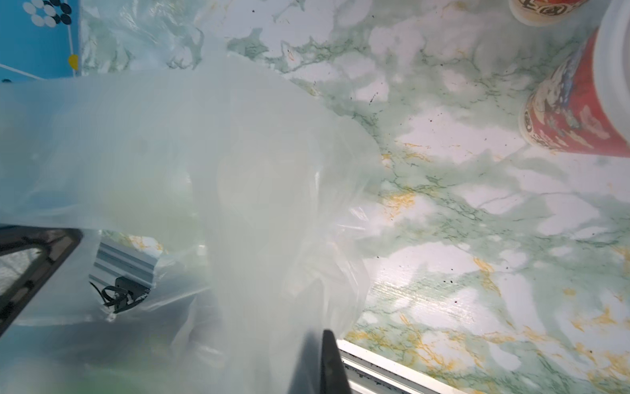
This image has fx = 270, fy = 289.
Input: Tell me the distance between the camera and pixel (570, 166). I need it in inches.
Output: 9.5 inches.
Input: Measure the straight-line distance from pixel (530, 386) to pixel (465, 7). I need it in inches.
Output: 13.8 inches.
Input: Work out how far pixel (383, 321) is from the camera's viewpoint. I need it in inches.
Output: 12.3 inches.
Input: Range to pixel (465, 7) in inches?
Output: 10.2 inches.
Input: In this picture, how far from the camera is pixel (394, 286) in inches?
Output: 12.0 inches.
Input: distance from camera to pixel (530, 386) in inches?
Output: 10.5 inches.
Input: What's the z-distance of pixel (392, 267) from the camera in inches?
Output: 11.9 inches.
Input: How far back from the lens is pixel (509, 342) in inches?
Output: 10.6 inches.
